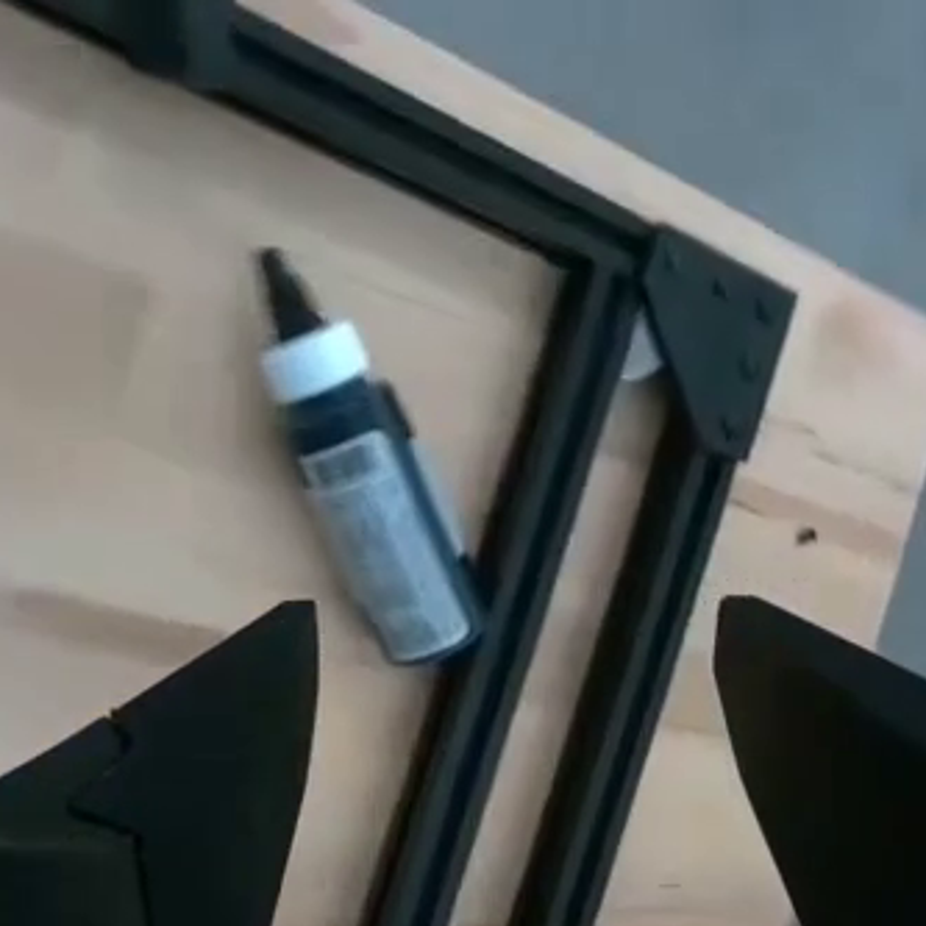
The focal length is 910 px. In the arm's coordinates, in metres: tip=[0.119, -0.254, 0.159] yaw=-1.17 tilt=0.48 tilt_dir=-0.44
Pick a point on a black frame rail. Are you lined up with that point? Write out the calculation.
Black frame rail: at (201, 43)
Going straight down, the gripper lands at: (283, 532)
Gap right in the image ≈ -0.026 m
Gap up in the image ≈ 0.123 m
Image right, in the arm's axes = (cos(yaw), sin(yaw)) = (cos(-1.17), sin(-1.17)) = (0.390, -0.921)
Image up, in the arm's axes = (-sin(yaw), cos(yaw)) = (0.921, 0.390)
Move = gap right × image right + gap up × image up = -0.026 × (0.390, -0.921) + 0.123 × (0.921, 0.390) = (0.103, 0.072) m
New position = tip + move = (0.119, -0.254) + (0.103, 0.072) = (0.222, -0.182) m
Length of the move = √(0.103² + 0.072²) = 0.126 m
Lined up (within 0.02 m)? 0.126 ≥ 0.02, so no
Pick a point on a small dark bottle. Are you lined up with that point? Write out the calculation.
Small dark bottle: at (393, 540)
Going straight down, the gripper lands at: (283, 532)
Gap right in the image ≈ 0.025 m
Gap up in the image ≈ -0.001 m
Image right, in the arm's axes = (cos(yaw), sin(yaw)) = (cos(-1.17), sin(-1.17)) = (0.390, -0.921)
Image up, in the arm's axes = (-sin(yaw), cos(yaw)) = (0.921, 0.390)
Move = gap right × image right + gap up × image up = 0.025 × (0.390, -0.921) + (-0.001) × (0.921, 0.390) = (0.009, -0.023) m
New position = tip + move = (0.119, -0.254) + (0.009, -0.023) = (0.128, -0.277) m
Length of the move = √(0.009² + (-0.023)²) = 0.025 m
Lined up (within 0.02 m)? 0.025 ≥ 0.02, so no
